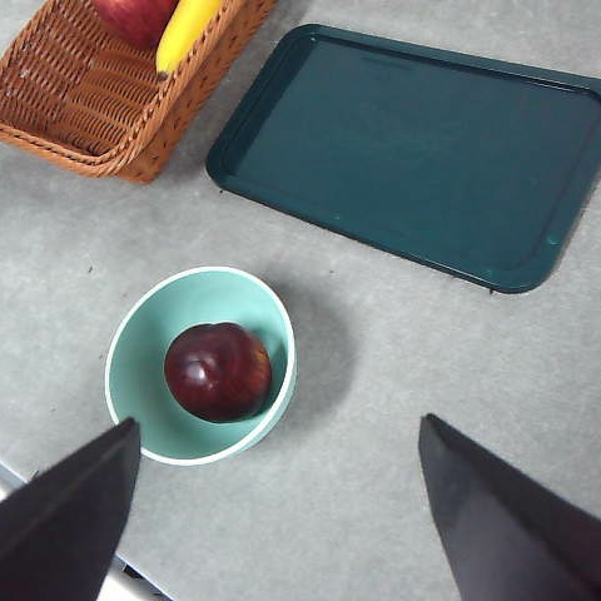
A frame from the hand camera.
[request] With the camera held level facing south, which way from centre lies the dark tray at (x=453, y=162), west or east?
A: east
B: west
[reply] B
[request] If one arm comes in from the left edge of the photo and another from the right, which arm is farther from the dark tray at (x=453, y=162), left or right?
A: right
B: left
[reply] B
